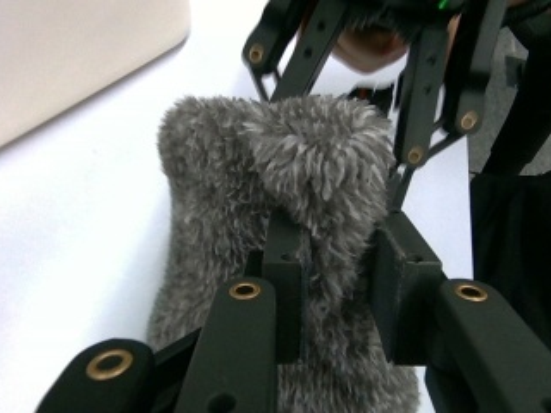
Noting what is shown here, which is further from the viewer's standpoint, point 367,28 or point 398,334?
point 367,28

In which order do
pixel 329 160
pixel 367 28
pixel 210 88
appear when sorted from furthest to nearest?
pixel 210 88
pixel 367 28
pixel 329 160

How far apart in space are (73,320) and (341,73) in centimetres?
28.2

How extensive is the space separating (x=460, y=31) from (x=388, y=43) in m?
0.056

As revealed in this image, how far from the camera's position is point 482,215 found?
38.5 cm

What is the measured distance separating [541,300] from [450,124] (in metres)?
0.254

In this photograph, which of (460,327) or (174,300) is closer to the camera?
(460,327)

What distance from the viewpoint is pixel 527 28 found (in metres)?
0.344

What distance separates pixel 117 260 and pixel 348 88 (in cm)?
23.1

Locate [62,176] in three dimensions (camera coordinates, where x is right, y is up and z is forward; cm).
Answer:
(-14.9, 2.1, 27.4)

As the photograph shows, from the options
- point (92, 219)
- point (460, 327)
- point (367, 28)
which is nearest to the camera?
point (460, 327)

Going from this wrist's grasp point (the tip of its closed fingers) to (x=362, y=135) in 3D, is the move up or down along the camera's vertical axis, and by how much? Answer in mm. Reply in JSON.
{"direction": "up", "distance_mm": 25}

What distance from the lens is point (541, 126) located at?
0.472m

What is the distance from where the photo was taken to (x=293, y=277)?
77 millimetres

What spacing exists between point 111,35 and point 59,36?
0.123 feet

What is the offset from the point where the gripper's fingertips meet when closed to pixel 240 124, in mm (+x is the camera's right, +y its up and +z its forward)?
(-28, 32, 1)

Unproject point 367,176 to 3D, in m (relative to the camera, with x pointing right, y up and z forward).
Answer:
(0.022, 0.007, 0.089)

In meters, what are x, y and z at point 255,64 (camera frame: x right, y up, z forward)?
(-0.007, 0.055, 0.144)

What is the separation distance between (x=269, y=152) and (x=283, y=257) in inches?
1.14

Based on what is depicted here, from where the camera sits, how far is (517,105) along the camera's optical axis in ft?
1.570

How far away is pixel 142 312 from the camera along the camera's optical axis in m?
0.232

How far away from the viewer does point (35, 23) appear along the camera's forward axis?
23.1 cm

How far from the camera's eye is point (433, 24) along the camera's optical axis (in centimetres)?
12.8

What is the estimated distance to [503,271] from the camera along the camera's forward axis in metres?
0.316

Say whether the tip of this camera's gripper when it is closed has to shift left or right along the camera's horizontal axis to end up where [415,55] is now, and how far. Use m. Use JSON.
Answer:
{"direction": "right", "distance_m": 0.033}

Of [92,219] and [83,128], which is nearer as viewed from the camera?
[92,219]

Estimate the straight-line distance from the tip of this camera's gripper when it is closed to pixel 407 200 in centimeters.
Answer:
18.5
